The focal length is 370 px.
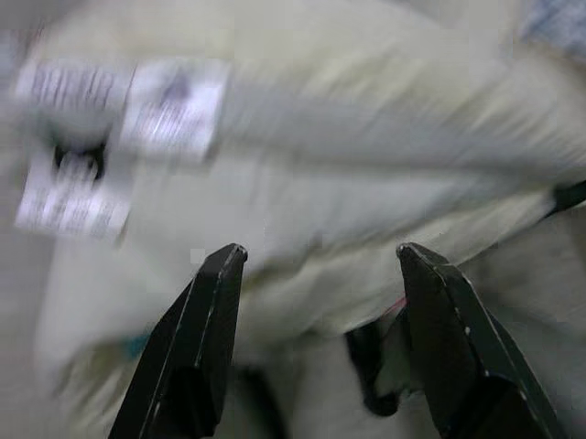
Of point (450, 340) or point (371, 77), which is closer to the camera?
point (450, 340)

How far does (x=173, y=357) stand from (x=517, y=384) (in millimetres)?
63

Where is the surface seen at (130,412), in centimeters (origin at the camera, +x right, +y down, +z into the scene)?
(-2.8, 3.2, 6.2)

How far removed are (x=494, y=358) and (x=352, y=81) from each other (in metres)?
0.156

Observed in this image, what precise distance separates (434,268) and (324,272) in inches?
7.35

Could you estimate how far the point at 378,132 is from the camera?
0.688 ft

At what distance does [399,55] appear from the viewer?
0.657 feet

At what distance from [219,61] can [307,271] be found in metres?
0.152

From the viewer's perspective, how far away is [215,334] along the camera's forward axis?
77 mm

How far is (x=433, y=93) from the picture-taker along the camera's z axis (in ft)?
0.695

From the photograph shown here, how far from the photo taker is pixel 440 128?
22.4 cm

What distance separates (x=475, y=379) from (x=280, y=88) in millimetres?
153

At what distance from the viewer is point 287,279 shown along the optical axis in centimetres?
26.4

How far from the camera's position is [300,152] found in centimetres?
20.5

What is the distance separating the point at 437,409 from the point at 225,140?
0.149 m

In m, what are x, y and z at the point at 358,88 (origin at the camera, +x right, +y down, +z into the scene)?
(0.033, -0.068, 0.194)

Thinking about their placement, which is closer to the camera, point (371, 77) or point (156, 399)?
point (156, 399)

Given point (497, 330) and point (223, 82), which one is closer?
point (497, 330)

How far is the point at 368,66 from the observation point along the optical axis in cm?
19.4

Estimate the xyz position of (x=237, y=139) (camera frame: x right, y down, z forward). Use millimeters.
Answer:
(-30, -40, 190)

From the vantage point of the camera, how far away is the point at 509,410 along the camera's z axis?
0.215 feet
